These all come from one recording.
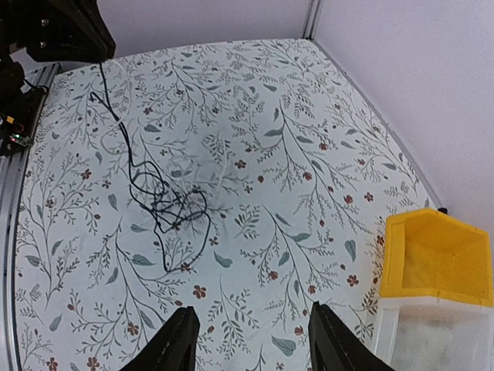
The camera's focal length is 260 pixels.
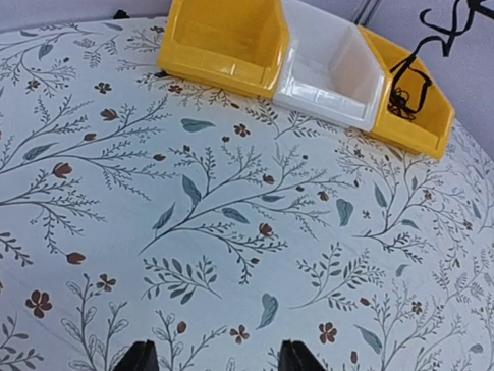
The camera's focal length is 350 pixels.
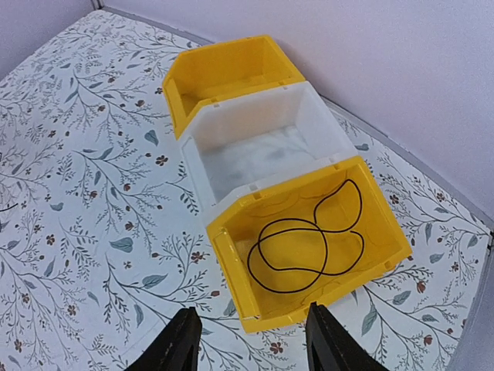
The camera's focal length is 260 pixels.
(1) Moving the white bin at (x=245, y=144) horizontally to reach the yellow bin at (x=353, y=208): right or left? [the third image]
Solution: right
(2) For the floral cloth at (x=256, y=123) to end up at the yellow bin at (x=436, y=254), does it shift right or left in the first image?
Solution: right
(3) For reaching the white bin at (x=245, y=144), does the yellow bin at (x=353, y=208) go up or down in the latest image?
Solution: up
